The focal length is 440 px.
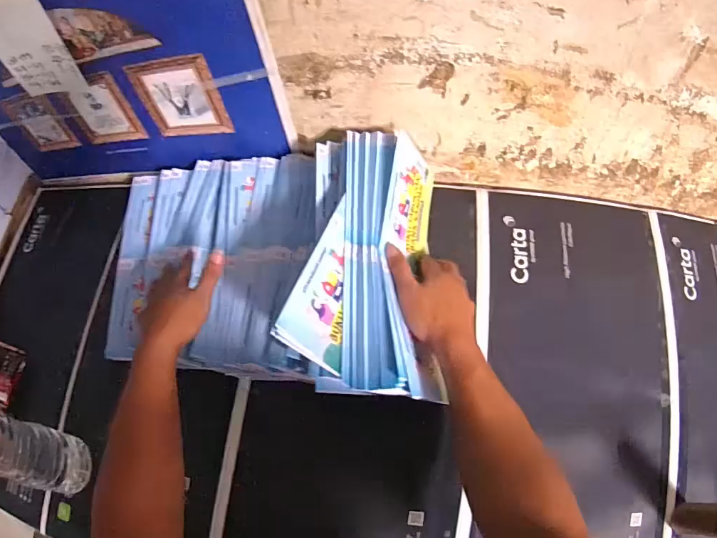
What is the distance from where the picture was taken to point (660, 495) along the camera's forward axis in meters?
0.40

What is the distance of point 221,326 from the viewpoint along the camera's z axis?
19.97 inches

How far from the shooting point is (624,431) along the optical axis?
17.57 inches

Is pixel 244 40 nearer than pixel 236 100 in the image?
Yes

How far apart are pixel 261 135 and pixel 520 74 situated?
0.36m

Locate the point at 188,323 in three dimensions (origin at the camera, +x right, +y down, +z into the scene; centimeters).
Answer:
(-17.8, 5.6, 43.2)

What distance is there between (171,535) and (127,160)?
0.60 m

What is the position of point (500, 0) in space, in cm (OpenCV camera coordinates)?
(14.6, -27.0, 36.4)

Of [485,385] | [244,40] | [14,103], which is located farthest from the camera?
[14,103]

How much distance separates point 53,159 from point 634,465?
3.437 feet

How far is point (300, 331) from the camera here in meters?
0.41

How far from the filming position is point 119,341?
1.771 feet

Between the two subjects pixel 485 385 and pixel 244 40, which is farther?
pixel 244 40

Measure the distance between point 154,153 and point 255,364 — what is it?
0.40 meters

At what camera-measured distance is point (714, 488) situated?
38.5 centimetres

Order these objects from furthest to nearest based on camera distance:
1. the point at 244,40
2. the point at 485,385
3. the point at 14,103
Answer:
the point at 14,103
the point at 244,40
the point at 485,385

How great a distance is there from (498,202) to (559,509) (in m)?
0.43

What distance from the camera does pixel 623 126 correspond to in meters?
0.47

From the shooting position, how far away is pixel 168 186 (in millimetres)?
632

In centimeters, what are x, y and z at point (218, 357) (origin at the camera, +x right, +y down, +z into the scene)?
(-16.4, 10.2, 48.8)

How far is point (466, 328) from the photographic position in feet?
1.41

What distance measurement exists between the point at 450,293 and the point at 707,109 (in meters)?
0.42
